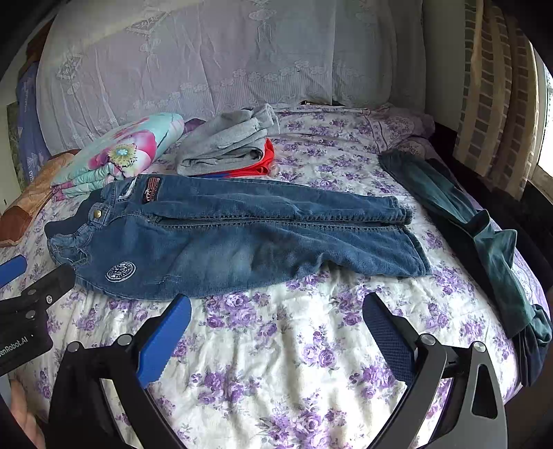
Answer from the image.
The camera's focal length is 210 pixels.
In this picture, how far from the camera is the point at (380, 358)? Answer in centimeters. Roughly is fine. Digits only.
18

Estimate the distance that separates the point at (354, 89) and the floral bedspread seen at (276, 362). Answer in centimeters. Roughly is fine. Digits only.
84

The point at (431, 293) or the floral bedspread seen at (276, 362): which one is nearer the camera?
floral bedspread seen at (276, 362)

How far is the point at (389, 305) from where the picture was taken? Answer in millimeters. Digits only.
230

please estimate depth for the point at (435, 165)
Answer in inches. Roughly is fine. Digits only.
20

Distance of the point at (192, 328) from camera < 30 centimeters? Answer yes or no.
yes

